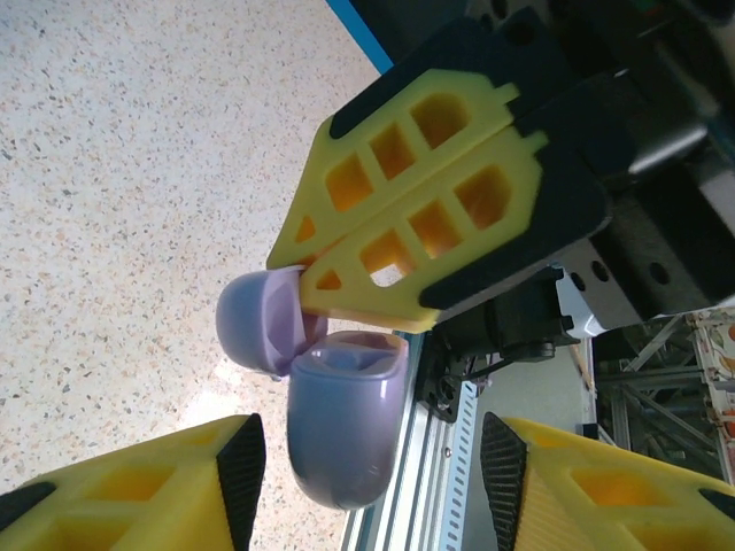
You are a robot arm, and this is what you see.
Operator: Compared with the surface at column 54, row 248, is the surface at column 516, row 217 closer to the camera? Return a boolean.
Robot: True
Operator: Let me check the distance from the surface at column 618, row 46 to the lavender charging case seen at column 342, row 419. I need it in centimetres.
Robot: 8.4 centimetres or so.
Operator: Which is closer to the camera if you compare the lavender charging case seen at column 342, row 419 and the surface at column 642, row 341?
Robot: The lavender charging case seen at column 342, row 419 sits closer.
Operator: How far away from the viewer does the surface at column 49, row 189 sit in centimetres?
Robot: About 24.8 centimetres.
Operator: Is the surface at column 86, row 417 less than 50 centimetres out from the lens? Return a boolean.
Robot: True
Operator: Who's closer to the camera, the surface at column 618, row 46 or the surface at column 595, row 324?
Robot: The surface at column 618, row 46 is nearer the lens.
